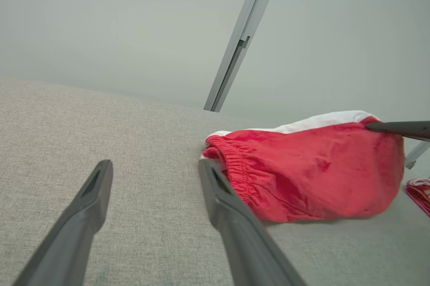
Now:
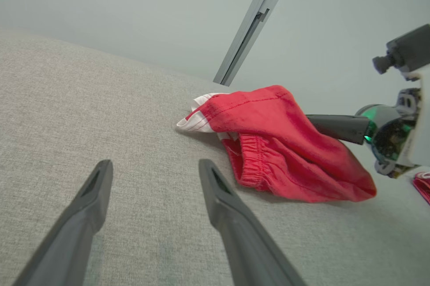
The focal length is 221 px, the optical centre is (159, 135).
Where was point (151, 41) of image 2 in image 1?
[144, 74]
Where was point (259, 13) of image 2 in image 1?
[240, 40]
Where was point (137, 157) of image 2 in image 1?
[134, 196]
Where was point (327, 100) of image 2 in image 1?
[318, 113]
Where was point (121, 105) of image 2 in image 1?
[118, 146]
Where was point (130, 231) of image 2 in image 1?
[132, 270]
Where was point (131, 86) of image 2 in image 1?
[126, 126]
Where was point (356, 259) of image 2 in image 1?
[351, 277]
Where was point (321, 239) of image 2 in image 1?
[314, 260]
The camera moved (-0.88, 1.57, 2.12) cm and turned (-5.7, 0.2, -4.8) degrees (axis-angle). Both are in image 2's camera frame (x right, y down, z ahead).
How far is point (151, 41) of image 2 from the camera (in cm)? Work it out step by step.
Same point in image 1: (144, 74)
Lens distortion: small
Without the rotation = (144, 74) rotated by (5.7, -0.2, 4.8) degrees = (149, 48)
Shift in y = 48 − 41 = 7 px, too small to triangulate
Depth by eye ≈ 63.4 cm
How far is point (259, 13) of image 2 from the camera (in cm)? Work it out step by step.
Same point in image 1: (240, 40)
Lens distortion: small
Without the rotation = (240, 40) rotated by (5.7, -0.2, 4.8) degrees = (252, 20)
Shift in x = 252 − 259 = -7 px, too small to triangulate
Depth by eye ≈ 60.1 cm
